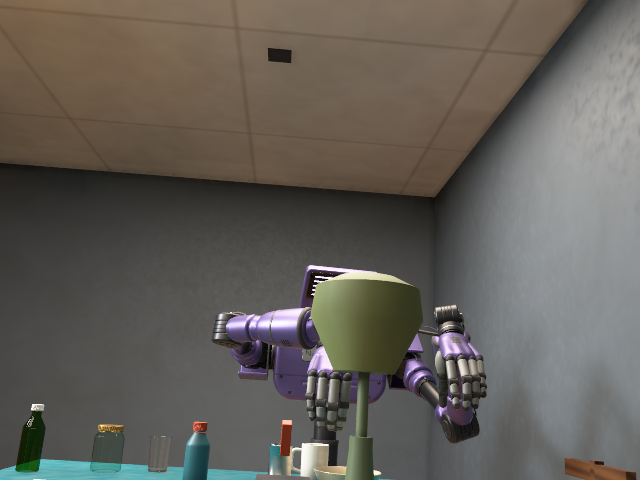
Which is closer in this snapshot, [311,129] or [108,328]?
[311,129]

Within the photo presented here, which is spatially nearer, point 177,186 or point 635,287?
point 635,287

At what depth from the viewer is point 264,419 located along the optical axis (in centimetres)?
458.0

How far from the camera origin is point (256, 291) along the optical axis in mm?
4814

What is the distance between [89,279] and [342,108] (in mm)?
2497

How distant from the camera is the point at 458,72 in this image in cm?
316.3

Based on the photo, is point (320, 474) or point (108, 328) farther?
point (108, 328)

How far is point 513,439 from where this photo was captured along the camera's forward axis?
9.841 ft

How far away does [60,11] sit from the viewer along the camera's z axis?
285.9 cm

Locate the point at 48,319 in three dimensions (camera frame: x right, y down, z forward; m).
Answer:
(-2.088, 0.611, 4.662)

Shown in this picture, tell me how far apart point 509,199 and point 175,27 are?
6.393 ft

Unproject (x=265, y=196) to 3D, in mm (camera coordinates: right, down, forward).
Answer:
(-451, -360, 5013)

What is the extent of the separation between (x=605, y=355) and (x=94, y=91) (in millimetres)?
3070

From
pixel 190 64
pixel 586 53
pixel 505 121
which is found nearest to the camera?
pixel 586 53

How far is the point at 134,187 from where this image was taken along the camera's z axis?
4.962 metres

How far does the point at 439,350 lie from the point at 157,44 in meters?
2.105

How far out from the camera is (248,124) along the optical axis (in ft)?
12.923

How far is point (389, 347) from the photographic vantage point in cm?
150.4

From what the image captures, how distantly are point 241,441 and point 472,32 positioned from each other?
10.740ft

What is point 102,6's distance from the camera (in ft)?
9.187

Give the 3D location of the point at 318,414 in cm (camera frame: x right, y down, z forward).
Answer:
(-0.4, 51.4, 178.4)

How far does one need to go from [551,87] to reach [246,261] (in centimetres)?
276.7

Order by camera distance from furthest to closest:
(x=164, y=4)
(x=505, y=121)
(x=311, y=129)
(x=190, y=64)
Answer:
(x=311, y=129) → (x=505, y=121) → (x=190, y=64) → (x=164, y=4)
